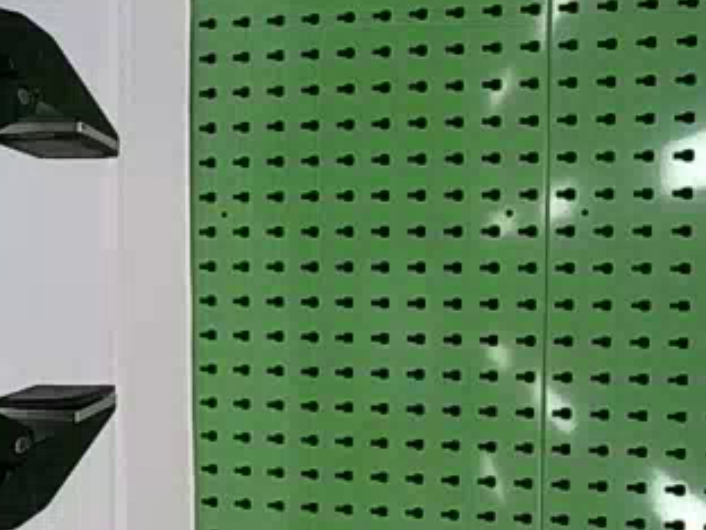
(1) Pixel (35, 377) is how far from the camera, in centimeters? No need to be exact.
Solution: Depth: 38 centimeters.
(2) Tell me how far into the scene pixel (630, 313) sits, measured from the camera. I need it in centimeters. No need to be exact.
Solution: The camera is 67 centimeters from pixel (630, 313).
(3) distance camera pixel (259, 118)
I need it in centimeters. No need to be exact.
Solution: Looks like 69 centimeters.
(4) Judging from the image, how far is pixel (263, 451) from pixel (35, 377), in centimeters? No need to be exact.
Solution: It comes to 39 centimeters.
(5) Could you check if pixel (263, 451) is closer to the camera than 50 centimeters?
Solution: no
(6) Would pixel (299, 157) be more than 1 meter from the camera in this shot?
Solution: no
